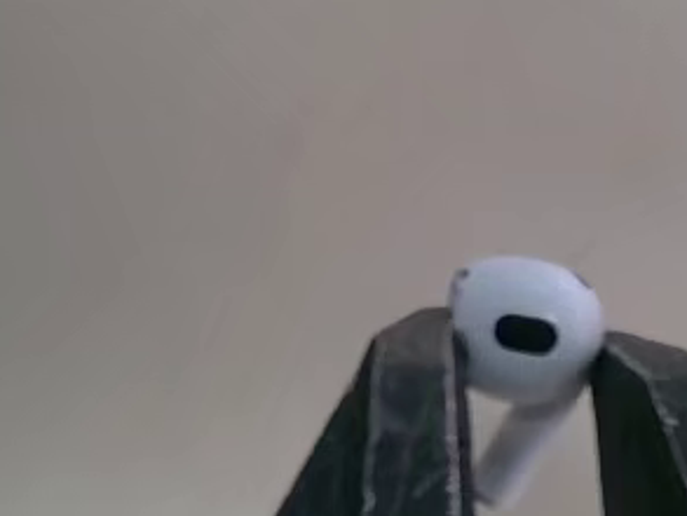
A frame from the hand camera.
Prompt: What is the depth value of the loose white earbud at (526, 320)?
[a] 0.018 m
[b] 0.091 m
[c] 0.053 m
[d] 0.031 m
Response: [b]

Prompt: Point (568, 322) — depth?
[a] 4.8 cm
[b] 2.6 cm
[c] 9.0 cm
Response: [c]

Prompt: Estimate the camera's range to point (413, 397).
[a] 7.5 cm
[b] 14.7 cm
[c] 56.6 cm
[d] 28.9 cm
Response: [a]

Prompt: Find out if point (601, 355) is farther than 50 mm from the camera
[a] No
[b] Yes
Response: [b]

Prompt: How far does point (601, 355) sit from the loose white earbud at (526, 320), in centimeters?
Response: 0.9 cm

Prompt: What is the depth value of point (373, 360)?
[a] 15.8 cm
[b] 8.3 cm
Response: [b]

